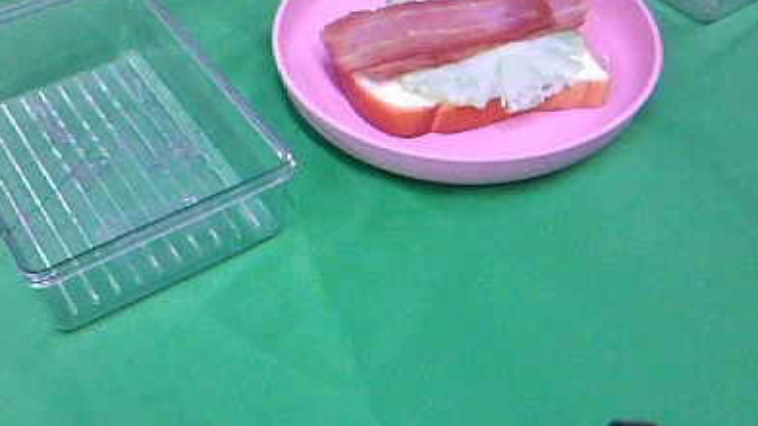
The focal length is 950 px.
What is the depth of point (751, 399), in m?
0.41
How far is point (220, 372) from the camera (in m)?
0.42
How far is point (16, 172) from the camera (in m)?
0.51
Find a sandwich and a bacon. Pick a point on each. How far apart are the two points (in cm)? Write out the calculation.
Sandwich: at (471, 47), depth ~ 51.7 cm
Bacon: at (390, 41), depth ~ 51.7 cm
Gap in the image plane ~ 4.4 cm
Depth gap = 51.7 - 51.7 = 0.0 cm
Straight-line distance = sqrt(gap in the image plane**2 + depth gap**2) = sqrt(4.4**2 + 0.0**2) = 4.4 cm
